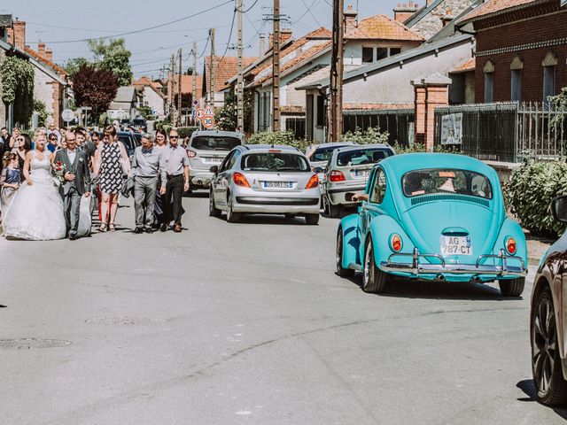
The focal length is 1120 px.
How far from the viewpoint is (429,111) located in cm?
3450

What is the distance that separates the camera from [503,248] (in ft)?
38.9

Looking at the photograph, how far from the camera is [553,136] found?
24812 millimetres

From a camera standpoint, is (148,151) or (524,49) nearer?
(148,151)

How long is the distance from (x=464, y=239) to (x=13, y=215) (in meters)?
9.47

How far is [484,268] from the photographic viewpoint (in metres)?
11.7

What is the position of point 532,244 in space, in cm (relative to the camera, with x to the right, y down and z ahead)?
(388, 50, 1750)

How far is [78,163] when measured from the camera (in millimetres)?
18891

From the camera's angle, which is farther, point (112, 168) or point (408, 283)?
point (112, 168)

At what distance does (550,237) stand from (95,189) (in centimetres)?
823

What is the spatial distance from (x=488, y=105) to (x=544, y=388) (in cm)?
2106

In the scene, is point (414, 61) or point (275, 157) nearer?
point (275, 157)

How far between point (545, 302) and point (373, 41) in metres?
56.2

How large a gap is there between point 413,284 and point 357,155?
37.6 ft

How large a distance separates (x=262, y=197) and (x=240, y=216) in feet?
3.55

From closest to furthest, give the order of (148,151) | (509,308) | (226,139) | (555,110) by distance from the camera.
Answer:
(509,308) → (148,151) → (555,110) → (226,139)

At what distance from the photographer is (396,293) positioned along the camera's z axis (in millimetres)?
12539

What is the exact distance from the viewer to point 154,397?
7074 mm

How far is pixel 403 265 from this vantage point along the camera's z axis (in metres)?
11.7

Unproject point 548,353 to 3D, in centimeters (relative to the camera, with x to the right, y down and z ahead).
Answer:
(160, 85, 674)

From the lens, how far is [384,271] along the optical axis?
1195 cm

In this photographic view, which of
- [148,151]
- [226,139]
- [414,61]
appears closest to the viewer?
[148,151]

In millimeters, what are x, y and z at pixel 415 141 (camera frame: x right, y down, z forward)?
(4226, -2291, 36000)
